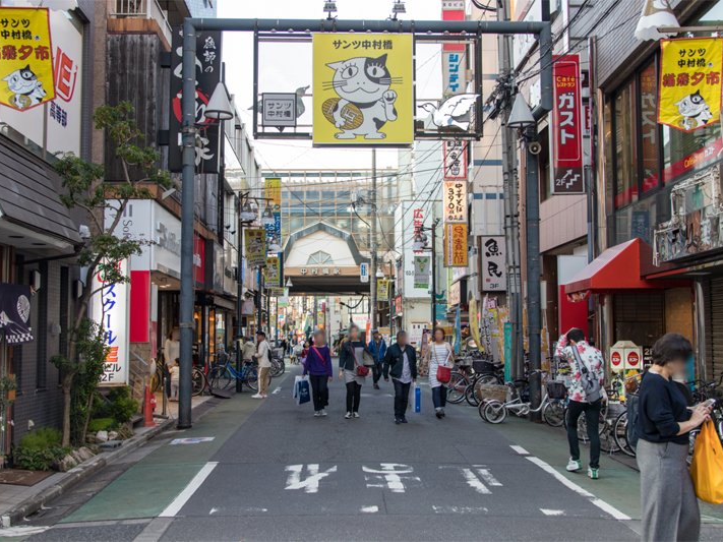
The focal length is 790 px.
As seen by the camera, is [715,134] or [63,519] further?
[715,134]

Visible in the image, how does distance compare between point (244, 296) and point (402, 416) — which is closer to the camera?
point (402, 416)

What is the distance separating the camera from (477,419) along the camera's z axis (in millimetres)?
17225

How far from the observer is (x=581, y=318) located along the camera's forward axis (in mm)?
21378

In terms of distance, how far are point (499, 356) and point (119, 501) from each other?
19.0m

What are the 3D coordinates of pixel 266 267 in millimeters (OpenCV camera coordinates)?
(-5183, -167, 43302)

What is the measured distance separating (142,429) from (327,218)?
59.6 m

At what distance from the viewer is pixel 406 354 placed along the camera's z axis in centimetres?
1632

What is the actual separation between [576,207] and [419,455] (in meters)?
11.7

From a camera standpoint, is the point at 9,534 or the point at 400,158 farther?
the point at 400,158

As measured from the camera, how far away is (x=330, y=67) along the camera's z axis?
14511mm

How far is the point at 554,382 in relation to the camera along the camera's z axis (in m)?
12.2

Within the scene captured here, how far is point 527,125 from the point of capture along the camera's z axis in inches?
630

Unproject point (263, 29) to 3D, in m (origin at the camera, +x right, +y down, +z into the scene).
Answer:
(-1.83, -4.51, 14.80)

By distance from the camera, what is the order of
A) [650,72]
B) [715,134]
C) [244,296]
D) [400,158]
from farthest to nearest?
[400,158]
[244,296]
[650,72]
[715,134]

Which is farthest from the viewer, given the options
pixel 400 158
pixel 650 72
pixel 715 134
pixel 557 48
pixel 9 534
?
pixel 400 158

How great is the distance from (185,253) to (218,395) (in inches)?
311

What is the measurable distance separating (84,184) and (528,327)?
10.1 meters

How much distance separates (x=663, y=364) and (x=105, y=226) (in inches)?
565

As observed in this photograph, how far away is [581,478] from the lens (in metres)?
10.2

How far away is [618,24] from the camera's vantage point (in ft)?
56.2

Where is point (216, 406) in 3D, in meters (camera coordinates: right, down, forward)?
(-3.81, 3.55, 20.70)

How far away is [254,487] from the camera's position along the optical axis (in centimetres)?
941
